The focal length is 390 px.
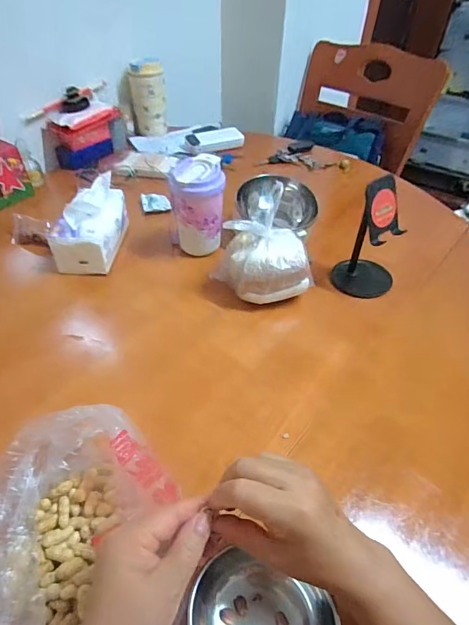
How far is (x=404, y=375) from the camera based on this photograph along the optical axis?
52.9 cm

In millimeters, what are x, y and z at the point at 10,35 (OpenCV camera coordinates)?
(-568, -682, 1066)

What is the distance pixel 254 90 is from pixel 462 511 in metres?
1.320

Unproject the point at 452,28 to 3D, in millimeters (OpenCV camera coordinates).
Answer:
(1072, -1378, 2301)

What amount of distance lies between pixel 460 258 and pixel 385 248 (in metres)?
0.119

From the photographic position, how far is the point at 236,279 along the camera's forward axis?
2.012 feet

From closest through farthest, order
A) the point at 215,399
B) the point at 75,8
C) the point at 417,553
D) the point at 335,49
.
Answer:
the point at 417,553 < the point at 215,399 < the point at 75,8 < the point at 335,49

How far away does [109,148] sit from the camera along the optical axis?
1.063 m

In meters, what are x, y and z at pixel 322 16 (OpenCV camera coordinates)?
(0.251, -0.859, 1.348)

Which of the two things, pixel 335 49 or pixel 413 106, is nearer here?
pixel 413 106

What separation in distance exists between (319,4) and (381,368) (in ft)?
4.028

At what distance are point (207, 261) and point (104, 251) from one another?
0.587ft

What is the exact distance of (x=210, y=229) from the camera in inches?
27.60

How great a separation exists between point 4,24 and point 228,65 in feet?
2.102

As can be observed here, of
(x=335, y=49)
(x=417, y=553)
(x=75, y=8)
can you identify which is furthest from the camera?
(x=335, y=49)

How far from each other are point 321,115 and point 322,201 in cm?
49.0

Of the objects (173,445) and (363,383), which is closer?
(173,445)

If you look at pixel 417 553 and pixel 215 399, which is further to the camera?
pixel 215 399

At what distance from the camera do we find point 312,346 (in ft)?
1.861

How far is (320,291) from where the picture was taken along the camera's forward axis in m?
0.670

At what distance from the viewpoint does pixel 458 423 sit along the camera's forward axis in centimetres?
47.8

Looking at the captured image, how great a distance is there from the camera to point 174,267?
28.07 inches

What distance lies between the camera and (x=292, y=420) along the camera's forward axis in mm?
475
